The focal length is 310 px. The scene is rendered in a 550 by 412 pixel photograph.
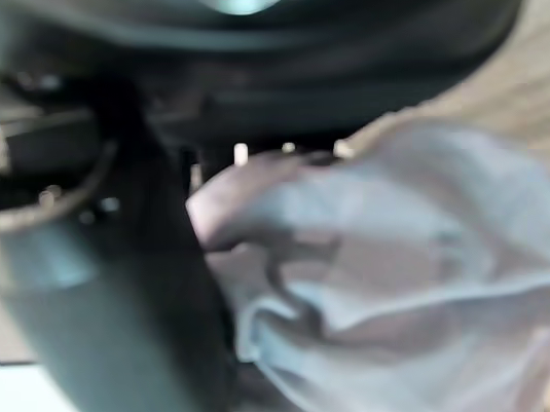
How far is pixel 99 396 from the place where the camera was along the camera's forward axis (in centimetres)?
7.1

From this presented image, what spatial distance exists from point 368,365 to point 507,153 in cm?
8.8

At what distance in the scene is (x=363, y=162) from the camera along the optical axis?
91 millimetres

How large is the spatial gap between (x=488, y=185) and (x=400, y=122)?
0.145 ft

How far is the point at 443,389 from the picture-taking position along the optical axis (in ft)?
0.352

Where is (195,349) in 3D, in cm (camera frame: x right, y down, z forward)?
(-2.0, 3.6, 7.7)

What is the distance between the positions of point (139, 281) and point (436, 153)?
89 millimetres

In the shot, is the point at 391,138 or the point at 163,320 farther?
the point at 391,138

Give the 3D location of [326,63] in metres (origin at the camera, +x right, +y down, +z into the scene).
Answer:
(0.012, -0.033, 0.072)

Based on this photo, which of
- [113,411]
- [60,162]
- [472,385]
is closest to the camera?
[60,162]

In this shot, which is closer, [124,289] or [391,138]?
[124,289]

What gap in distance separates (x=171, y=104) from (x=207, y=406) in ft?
0.287

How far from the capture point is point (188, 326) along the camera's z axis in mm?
73

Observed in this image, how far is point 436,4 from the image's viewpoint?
0.222ft

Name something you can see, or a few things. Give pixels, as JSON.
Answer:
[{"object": "grey cloth", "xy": [388, 261]}]

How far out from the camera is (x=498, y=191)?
0.378ft

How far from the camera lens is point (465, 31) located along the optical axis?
3.07 inches

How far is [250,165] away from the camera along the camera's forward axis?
10.5 centimetres
